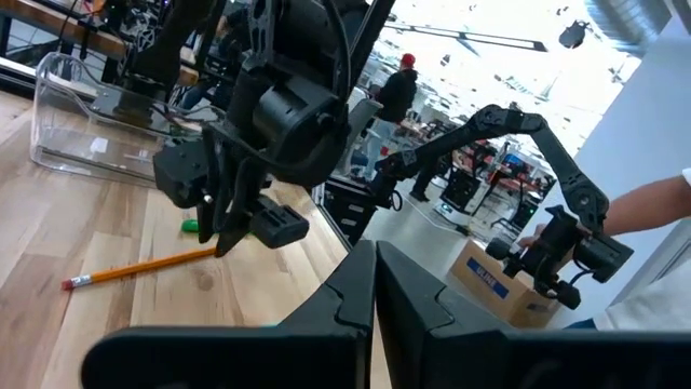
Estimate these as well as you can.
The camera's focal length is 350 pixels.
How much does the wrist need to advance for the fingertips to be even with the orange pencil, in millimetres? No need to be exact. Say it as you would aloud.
one hundred seventy-two millimetres
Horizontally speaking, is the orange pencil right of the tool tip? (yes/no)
no
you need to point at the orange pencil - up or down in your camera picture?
down
